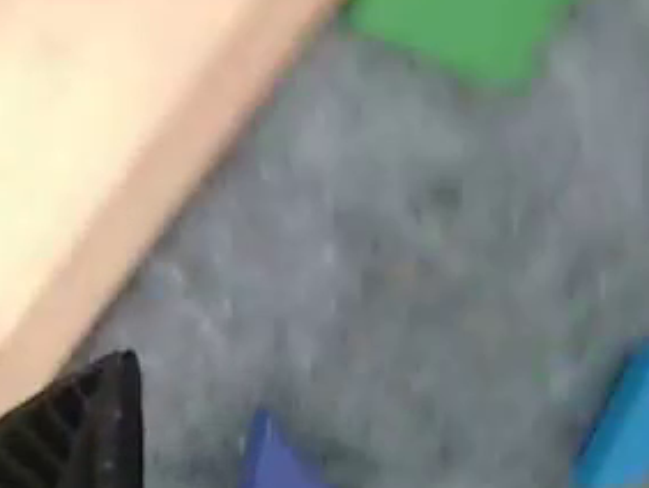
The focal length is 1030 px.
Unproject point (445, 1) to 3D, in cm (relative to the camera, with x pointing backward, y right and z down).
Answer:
(-18.6, 2.1, -4.3)

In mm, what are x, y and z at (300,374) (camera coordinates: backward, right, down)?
(-207, -5, 26)

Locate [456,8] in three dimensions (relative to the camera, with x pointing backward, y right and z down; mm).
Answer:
(-187, 23, -42)

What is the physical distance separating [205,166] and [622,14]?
0.272ft

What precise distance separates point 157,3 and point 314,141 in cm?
3.8

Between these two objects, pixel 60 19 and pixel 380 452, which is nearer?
pixel 60 19

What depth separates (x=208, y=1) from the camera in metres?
0.182

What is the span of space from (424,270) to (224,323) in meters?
0.041

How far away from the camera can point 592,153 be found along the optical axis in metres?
0.206

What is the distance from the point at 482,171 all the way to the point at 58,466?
0.120 m

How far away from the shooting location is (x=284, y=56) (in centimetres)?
18.3

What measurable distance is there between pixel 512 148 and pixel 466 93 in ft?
0.048

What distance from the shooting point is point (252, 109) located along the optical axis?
0.613 feet

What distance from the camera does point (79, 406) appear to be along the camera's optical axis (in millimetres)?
112

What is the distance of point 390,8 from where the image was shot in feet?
0.607

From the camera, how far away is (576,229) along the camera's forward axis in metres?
0.210

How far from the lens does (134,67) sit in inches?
7.16

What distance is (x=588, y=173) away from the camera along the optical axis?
0.207m
